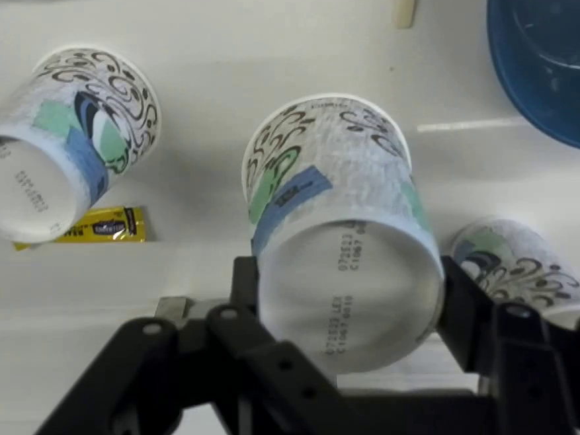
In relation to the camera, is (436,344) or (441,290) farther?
(436,344)

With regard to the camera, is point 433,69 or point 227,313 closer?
point 227,313

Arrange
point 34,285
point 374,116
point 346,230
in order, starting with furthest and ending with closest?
1. point 34,285
2. point 374,116
3. point 346,230

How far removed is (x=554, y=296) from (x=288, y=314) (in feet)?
0.608

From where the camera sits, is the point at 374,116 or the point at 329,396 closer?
the point at 329,396

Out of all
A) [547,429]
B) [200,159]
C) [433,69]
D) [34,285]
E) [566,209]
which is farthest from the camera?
[34,285]

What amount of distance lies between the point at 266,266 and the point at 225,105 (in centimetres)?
19.2

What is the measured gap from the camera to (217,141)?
0.331 meters

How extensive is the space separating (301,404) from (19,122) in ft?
0.643

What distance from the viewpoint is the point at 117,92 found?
276 mm

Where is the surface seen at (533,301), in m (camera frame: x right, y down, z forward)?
(0.133, 0.046, 0.277)

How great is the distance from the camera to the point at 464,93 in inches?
12.41

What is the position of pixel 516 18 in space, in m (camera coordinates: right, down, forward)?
(0.127, -0.113, 0.285)

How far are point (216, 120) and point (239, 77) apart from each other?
3.3 cm

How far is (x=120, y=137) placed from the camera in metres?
0.266

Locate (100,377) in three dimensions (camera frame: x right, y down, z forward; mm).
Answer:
(-38, 32, 95)

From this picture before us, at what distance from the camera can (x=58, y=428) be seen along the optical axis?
0.270 ft

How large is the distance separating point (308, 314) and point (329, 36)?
0.197 meters

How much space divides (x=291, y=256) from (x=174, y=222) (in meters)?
0.235

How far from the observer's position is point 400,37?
0.971ft

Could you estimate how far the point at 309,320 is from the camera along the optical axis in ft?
0.526

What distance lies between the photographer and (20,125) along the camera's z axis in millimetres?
213

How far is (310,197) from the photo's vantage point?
15.5 cm
